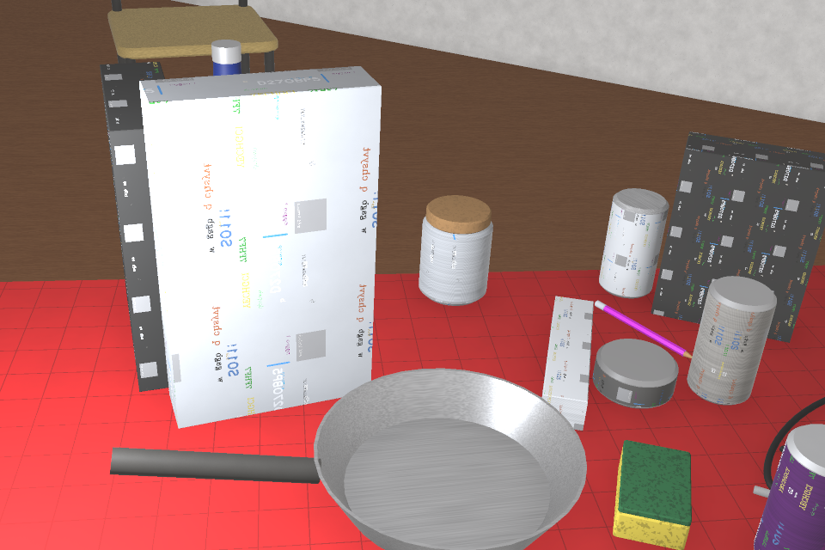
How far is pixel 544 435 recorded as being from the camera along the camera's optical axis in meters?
0.886

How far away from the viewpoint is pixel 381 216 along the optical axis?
108.56 inches

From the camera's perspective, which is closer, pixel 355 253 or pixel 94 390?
pixel 355 253

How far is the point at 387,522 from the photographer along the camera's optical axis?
0.805 meters

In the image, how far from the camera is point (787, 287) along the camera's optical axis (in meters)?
1.060

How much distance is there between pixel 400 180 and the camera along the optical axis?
2985mm

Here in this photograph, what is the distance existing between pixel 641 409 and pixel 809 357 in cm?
24.2

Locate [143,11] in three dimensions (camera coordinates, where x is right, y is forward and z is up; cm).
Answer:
(-80.9, 283.9, 79.4)

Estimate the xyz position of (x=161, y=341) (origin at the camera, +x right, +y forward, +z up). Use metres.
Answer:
(-0.247, 0.928, -0.066)

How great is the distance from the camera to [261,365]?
0.902 meters

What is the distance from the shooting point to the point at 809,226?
102.0cm

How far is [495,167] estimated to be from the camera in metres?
3.114

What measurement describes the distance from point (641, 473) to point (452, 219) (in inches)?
14.72

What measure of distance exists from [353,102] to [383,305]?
363mm

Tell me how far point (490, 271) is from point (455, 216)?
1.436m

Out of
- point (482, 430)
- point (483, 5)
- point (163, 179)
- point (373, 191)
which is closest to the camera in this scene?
point (163, 179)

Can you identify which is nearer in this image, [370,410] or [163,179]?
[163,179]
